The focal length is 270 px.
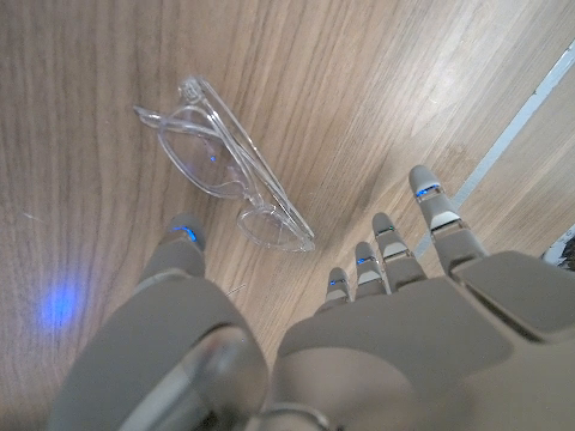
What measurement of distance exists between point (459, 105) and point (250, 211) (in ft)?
0.59

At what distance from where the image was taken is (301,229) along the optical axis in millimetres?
233

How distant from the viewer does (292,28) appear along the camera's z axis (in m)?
0.15

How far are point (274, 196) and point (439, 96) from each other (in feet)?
0.46

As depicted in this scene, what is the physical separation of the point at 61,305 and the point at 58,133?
131mm

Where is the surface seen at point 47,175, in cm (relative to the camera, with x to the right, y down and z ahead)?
(-13.6, -2.0, 16.1)

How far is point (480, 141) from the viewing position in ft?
0.76

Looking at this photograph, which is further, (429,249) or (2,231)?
(429,249)

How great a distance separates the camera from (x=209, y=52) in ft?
0.48

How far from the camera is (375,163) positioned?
8.43 inches

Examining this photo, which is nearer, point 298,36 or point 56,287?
point 298,36

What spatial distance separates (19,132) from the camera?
14.7 centimetres

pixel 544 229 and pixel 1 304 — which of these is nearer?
pixel 1 304

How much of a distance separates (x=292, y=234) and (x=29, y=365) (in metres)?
0.25

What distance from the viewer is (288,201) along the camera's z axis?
0.699ft

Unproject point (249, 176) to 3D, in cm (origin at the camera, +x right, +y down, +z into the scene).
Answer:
(-2.6, -2.5, 19.2)

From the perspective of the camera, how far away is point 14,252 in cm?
18.0
